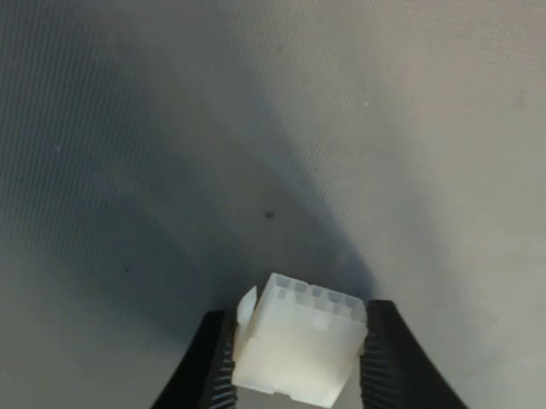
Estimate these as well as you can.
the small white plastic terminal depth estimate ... 0.114 metres
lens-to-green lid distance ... no green lid in this image
